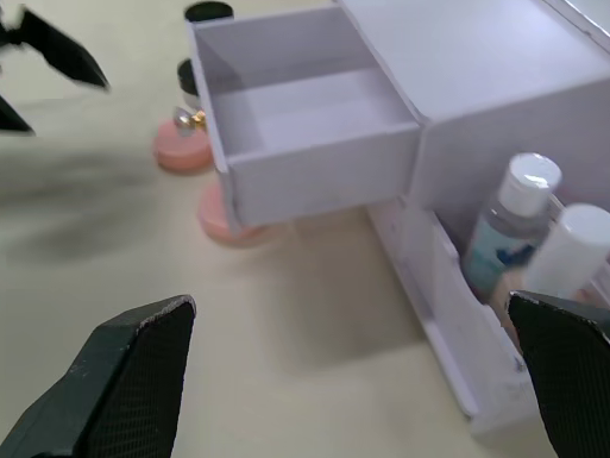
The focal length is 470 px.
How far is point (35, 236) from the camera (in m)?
0.342
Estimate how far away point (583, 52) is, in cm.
26.5
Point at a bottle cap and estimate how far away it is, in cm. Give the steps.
Location: (533, 175)
Endpoints: (517, 215), (541, 156)
Size in pixels = sqrt((541 - 517)^2 + (215 - 156)^2) = 64 px
Physical size ≈ 2.8 cm
Distance = focal length * physical size / size in pixels = 470 * 2.8 / 64 = 20.6 cm
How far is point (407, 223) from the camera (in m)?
0.277
